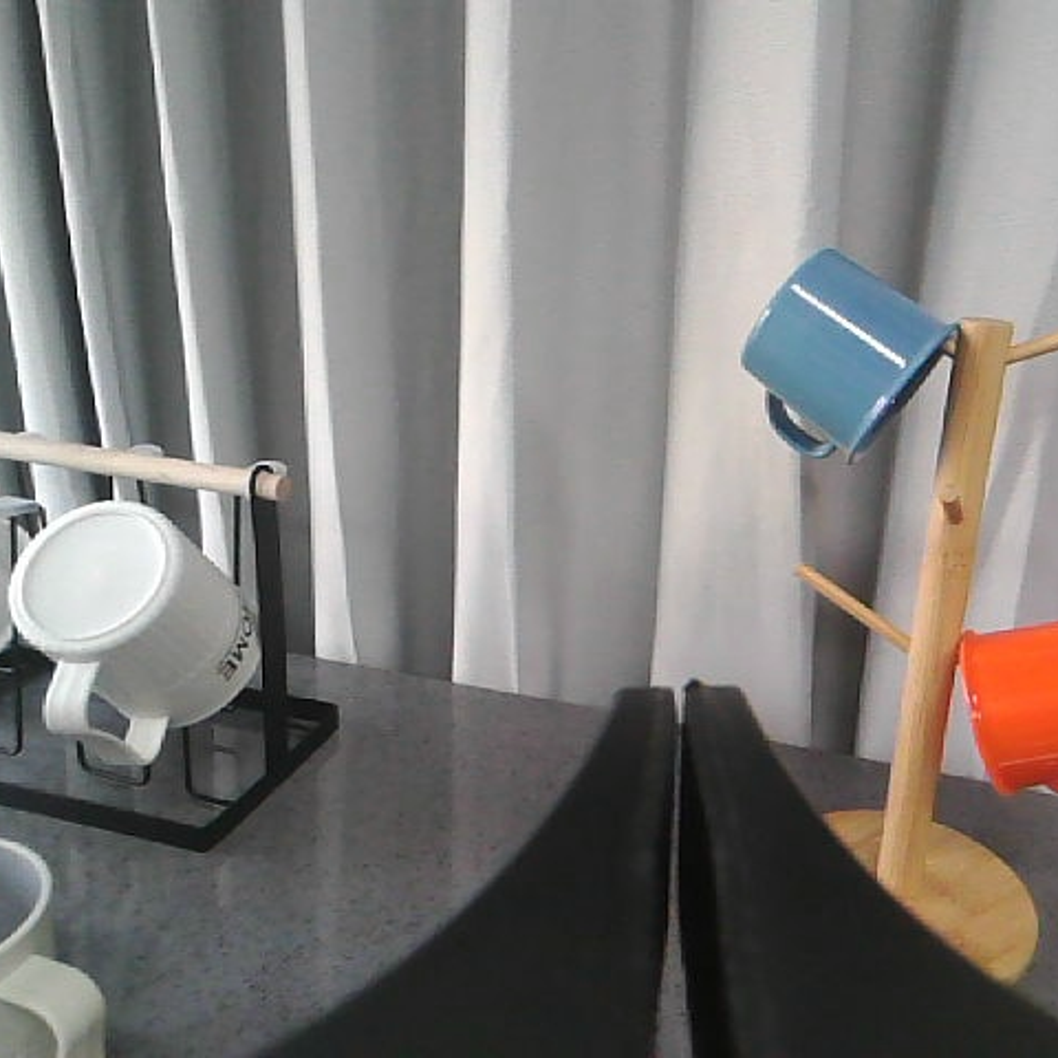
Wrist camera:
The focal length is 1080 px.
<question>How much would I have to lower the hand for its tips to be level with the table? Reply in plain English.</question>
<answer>The tool tip's height over the table is 0.282 m.</answer>
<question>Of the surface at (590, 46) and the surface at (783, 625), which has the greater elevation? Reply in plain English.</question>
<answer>The one that's higher is the surface at (590, 46).</answer>
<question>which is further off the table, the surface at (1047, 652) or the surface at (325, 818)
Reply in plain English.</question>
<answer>Of the surface at (1047, 652) and the surface at (325, 818), the surface at (1047, 652) is higher.</answer>
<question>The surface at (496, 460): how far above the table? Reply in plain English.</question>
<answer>The surface at (496, 460) is 0.160 m above the table.</answer>
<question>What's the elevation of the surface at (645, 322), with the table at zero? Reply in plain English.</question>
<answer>Relative to the table, the height of the surface at (645, 322) is 0.248 m.</answer>
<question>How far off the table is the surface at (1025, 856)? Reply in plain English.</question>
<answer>The surface at (1025, 856) is 0.000 m above the table.</answer>
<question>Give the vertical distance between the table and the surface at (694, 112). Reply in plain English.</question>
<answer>The surface at (694, 112) is 0.366 m above the table.</answer>
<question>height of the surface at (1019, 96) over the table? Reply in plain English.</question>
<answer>The surface at (1019, 96) is 0.381 m above the table.</answer>
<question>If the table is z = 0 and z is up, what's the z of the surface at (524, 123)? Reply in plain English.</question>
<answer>The surface at (524, 123) is 0.354 m above the table.</answer>
